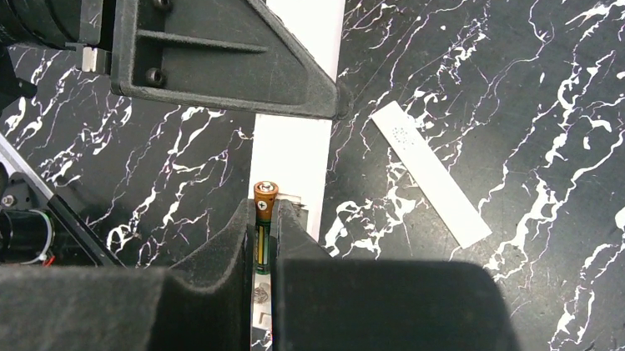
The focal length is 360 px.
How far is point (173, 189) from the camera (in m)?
0.42
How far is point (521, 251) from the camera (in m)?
0.31
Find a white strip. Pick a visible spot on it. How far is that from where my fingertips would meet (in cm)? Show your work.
Where the fingertips would meet: pixel (266, 207), depth ≈ 14.9 cm
White strip: pixel (467, 227), depth ≈ 32.3 cm
Ahead = object depth - fingertip depth = 32.3 - 14.9 = 17.4 cm
Right of the fingertips ≈ 17.2 cm
Down from the fingertips ≈ 3.9 cm
Distance = √(ahead² + right² + down²) = √(17.4² + 17.2² + 3.9²) = 24.8 cm
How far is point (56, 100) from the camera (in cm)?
49.5
